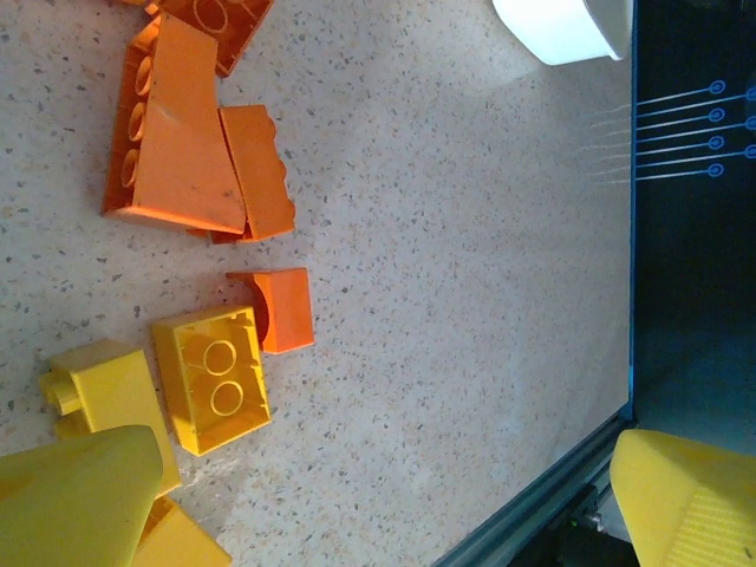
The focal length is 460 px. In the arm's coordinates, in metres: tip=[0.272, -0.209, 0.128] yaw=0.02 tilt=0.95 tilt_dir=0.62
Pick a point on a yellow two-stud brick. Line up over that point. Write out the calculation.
Yellow two-stud brick: pixel (210, 378)
Spot straight below the gripper: (171, 383)
Offset right in the picture: about 0.014 m
Offset up in the picture: about 0.001 m
Picture right, in the arm's axes = (cos(yaw), sin(yaw)) = (cos(0.02), sin(0.02)) = (1.000, 0.020)
Picture up, in the arm's axes = (-sin(yaw), cos(yaw)) = (-0.020, 1.000)
Move = offset right * picture right + offset up * picture up = 0.014 * (1.000, 0.020) + 0.001 * (-0.020, 1.000) = (0.014, 0.001) m
Goal = tip + move = (0.272, -0.209) + (0.014, 0.001) = (0.286, -0.208) m
Length of the move = sqrt(0.014^2 + 0.001^2) = 0.014 m
Lined up to begin with (within 0.02 m)? 0.014 < 0.02, so yes
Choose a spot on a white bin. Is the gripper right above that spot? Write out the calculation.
White bin: pixel (555, 26)
Spot straight below the gripper: (171, 383)
Offset right in the picture: about 0.267 m
Offset up in the picture: about 0.227 m
Picture right, in the arm's axes = (cos(yaw), sin(yaw)) = (cos(0.02), sin(0.02)) = (1.000, 0.020)
Picture up, in the arm's axes = (-sin(yaw), cos(yaw)) = (-0.020, 1.000)
Move = offset right * picture right + offset up * picture up = 0.267 * (1.000, 0.020) + 0.227 * (-0.020, 1.000) = (0.262, 0.232) m
Goal = tip + move = (0.272, -0.209) + (0.262, 0.232) = (0.534, 0.023) m
Length of the move = sqrt(0.262^2 + 0.232^2) = 0.350 m
Lined up (within 0.02 m)? 0.350 >= 0.02, so no
